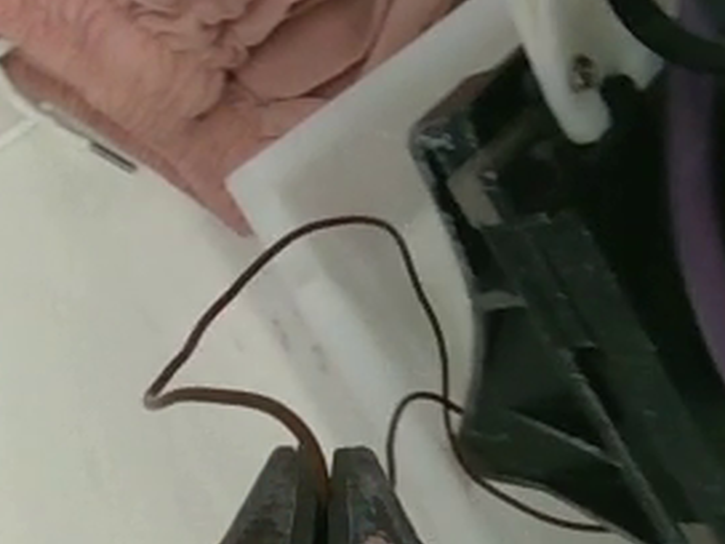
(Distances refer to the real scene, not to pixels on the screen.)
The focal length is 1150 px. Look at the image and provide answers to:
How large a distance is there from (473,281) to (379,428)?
5.35 inches

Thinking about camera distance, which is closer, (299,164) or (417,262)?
(299,164)

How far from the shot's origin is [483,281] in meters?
0.217

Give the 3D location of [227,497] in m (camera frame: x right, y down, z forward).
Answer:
(-0.044, 0.073, 0.370)

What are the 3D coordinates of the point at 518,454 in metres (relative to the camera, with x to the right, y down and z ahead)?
(0.035, 0.042, 0.262)

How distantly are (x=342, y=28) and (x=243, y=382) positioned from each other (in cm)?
11.7

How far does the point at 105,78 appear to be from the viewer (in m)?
0.345

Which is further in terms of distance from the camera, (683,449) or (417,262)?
(417,262)

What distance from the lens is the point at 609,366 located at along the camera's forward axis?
20.4 cm

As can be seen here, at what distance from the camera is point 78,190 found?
1.352 ft

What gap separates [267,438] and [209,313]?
4.7 cm

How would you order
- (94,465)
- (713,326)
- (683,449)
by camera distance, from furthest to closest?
1. (94,465)
2. (683,449)
3. (713,326)

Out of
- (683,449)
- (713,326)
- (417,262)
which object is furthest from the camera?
(417,262)

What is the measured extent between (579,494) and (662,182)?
0.091 m

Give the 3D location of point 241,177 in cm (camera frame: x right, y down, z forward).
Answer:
(-3.2, -2.5, 30.7)

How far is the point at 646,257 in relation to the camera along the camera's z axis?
0.184 metres

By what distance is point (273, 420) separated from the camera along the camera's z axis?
1.216 feet

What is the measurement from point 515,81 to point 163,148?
0.705 feet

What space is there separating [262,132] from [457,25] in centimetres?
8.7

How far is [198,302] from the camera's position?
0.389 m

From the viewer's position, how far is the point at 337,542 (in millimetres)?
107

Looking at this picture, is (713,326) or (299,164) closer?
(713,326)

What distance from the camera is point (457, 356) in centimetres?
34.9
